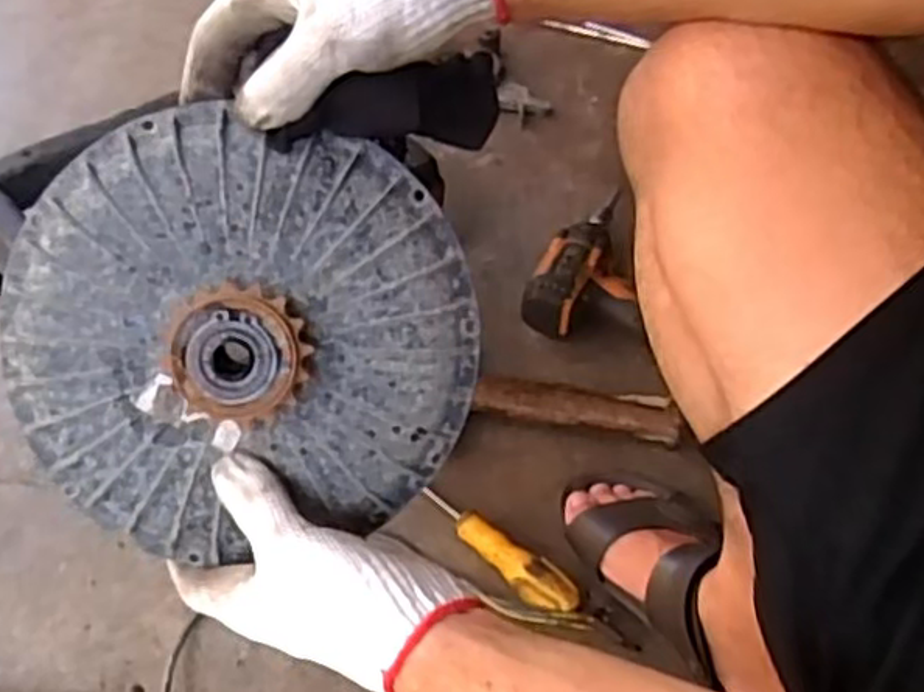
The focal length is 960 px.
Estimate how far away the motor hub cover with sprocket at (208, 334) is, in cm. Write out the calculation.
Endpoints: (0, 334), (481, 334)
Real size ≈ 22.0 cm
Size in the image = 481 - 0 = 481 px
Depth = focal length × real size / size in the image = 960 × 22.0 / 481 = 43.9 cm
